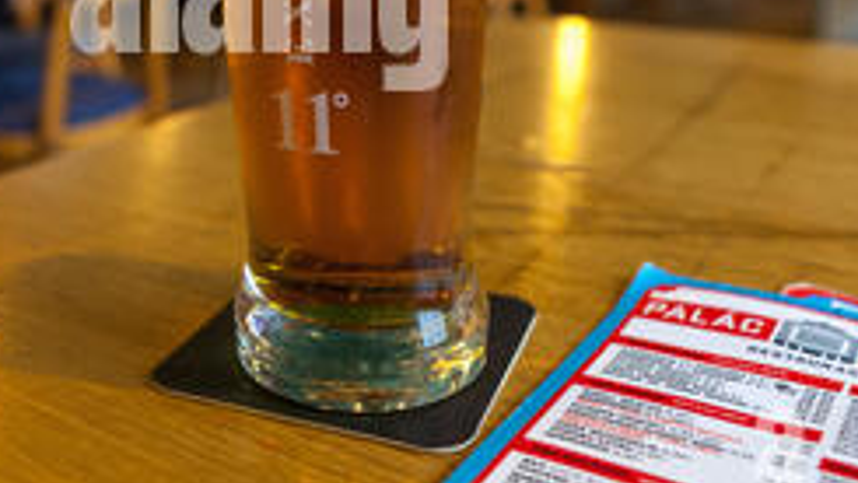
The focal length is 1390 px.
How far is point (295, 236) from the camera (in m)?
0.338
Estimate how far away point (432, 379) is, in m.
0.325
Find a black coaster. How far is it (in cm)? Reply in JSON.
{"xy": [390, 428], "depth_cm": 31.6}
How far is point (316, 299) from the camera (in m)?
0.333
